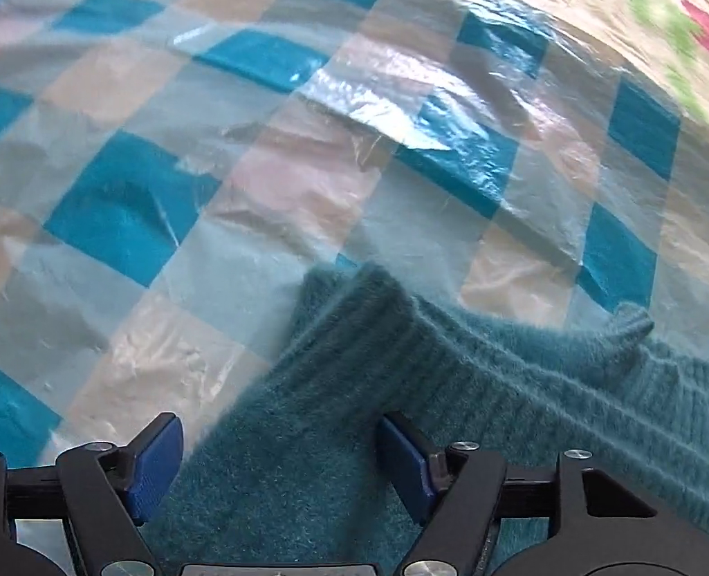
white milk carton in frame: no
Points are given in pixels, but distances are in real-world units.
pixel (671, 284) distance from pixel (456, 351): 19.8 cm
straight-line distance the sweater at (487, 409) to pixel (456, 141): 15.2 cm
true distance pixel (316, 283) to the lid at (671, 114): lid not visible
